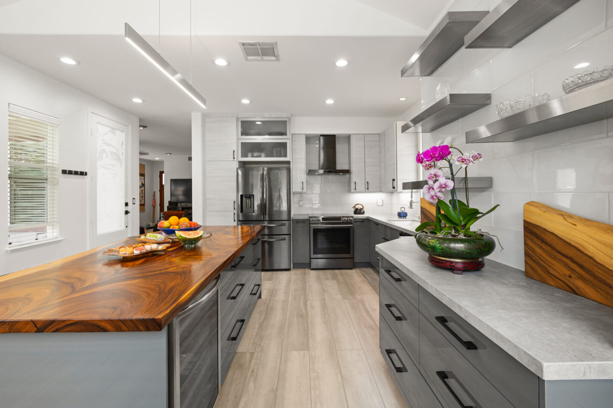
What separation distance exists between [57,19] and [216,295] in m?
2.89

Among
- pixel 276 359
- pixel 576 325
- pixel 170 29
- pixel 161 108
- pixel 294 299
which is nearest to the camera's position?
pixel 576 325

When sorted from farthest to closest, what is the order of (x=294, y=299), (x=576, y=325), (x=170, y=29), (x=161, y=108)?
(x=161, y=108) → (x=294, y=299) → (x=170, y=29) → (x=576, y=325)

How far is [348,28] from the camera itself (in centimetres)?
245

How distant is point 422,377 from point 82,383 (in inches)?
50.4

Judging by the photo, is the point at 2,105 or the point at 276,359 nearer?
the point at 276,359

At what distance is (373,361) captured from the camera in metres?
1.98

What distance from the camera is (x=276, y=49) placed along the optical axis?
104 inches

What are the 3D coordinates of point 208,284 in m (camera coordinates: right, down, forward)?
(-0.47, 0.39, 1.32)

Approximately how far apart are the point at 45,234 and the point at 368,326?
3813 mm

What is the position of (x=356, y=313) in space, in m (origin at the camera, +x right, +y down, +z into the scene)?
(0.51, 1.11, 2.79)

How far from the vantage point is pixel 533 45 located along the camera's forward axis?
1259 millimetres

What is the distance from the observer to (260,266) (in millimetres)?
3172

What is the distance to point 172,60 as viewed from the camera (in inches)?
113

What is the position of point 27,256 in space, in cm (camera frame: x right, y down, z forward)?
(-307, 58, 302)

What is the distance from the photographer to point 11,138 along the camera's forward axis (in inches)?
112

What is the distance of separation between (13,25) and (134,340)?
10.7ft

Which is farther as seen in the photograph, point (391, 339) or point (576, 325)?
point (391, 339)

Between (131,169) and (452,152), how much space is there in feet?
16.2

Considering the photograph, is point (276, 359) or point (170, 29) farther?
point (170, 29)

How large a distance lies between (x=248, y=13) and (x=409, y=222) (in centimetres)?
283

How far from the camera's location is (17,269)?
9.59ft

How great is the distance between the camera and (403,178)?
3.99m
